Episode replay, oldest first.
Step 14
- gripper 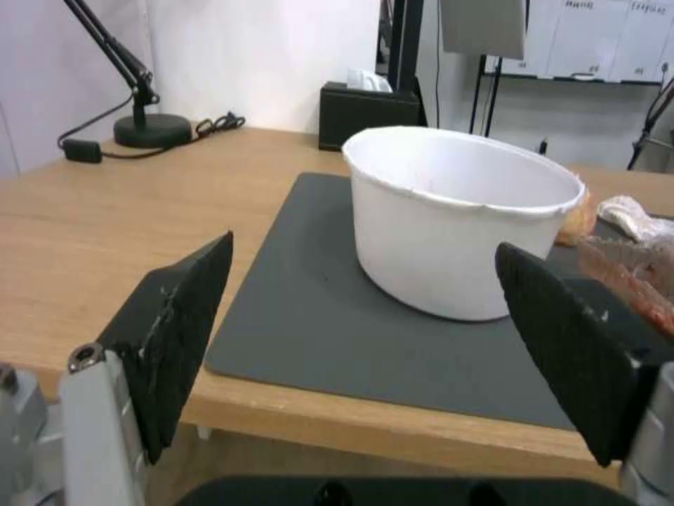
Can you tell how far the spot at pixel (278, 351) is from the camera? The z-distance from the camera to the spot at pixel (278, 351) is 0.282 metres.
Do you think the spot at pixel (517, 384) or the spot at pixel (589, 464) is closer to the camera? Between the spot at pixel (589, 464) and the spot at pixel (517, 384), the nearer to the camera turns out to be the spot at pixel (589, 464).
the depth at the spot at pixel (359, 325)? From the viewpoint of this photo, the spot at pixel (359, 325) is 0.314 metres away.
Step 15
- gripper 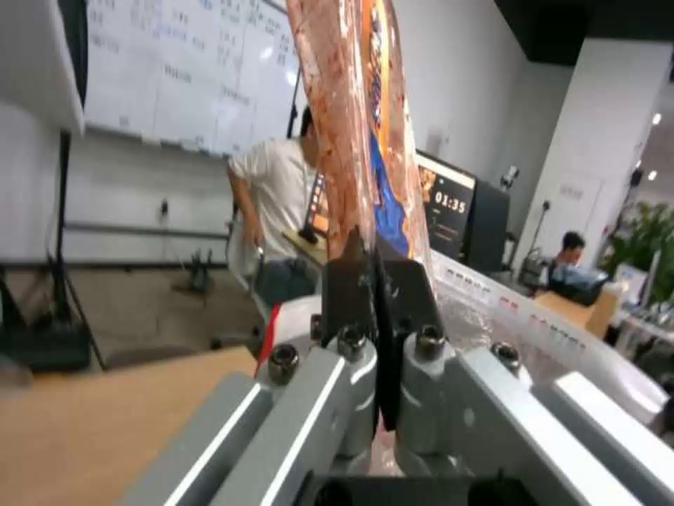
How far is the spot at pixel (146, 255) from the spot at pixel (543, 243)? distance from the spot at pixel (146, 255) to the spot at pixel (543, 243) is roughly 4.675 metres
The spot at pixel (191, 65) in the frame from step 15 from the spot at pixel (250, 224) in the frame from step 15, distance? The estimated distance from the spot at pixel (250, 224) in the frame from step 15 to the spot at pixel (191, 65) in the frame from step 15 is 1.262 metres.
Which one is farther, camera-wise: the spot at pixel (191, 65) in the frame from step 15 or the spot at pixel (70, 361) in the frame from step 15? Of the spot at pixel (191, 65) in the frame from step 15 and the spot at pixel (70, 361) in the frame from step 15, the camera is farther from the spot at pixel (191, 65) in the frame from step 15.
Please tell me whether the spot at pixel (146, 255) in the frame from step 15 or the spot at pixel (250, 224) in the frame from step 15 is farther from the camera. Between the spot at pixel (146, 255) in the frame from step 15 and the spot at pixel (250, 224) in the frame from step 15, the greater distance from the camera belongs to the spot at pixel (146, 255) in the frame from step 15.
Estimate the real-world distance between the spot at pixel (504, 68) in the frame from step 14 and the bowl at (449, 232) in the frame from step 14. A string stretched from the spot at pixel (504, 68) in the frame from step 14 to the bowl at (449, 232) in the frame from step 14 would measure 2.742 metres.
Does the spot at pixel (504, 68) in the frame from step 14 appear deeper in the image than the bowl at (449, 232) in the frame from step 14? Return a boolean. true
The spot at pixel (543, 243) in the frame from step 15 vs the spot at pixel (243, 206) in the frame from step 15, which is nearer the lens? Weighing the spot at pixel (543, 243) in the frame from step 15 against the spot at pixel (243, 206) in the frame from step 15 for camera distance, the nearer is the spot at pixel (243, 206) in the frame from step 15.
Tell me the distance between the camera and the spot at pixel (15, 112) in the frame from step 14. The spot at pixel (15, 112) in the frame from step 14 sits 0.828 metres from the camera.
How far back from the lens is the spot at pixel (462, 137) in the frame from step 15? From where the picture was taken, the spot at pixel (462, 137) in the frame from step 15 is about 4.744 metres away.
